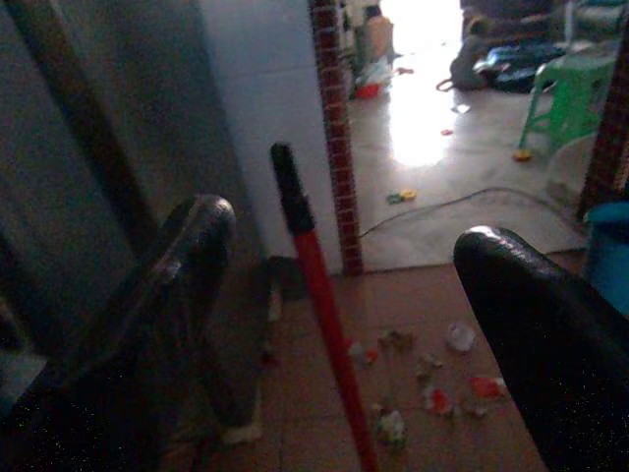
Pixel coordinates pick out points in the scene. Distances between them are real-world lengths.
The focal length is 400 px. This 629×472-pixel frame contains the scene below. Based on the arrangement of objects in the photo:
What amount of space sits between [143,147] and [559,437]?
660 millimetres

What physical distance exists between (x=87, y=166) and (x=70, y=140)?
0.133ft

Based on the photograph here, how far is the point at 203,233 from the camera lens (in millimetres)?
87

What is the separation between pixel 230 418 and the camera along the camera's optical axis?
891mm

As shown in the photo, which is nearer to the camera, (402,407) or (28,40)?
(28,40)

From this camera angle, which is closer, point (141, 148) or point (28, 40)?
point (28, 40)

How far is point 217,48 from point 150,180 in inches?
24.62

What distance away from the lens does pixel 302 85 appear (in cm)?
114.3

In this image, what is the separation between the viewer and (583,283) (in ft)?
0.235

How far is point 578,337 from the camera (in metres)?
0.063

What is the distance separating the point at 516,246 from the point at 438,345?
1131 mm

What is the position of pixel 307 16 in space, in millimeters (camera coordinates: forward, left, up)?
(1054, 23, 585)

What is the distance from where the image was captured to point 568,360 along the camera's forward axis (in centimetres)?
6.5

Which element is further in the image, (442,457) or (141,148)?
(442,457)

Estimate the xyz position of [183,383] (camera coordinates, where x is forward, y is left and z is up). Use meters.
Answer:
(0.076, 0.025, -0.028)

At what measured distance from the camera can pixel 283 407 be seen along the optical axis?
1.042 meters

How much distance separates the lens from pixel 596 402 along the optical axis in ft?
0.195
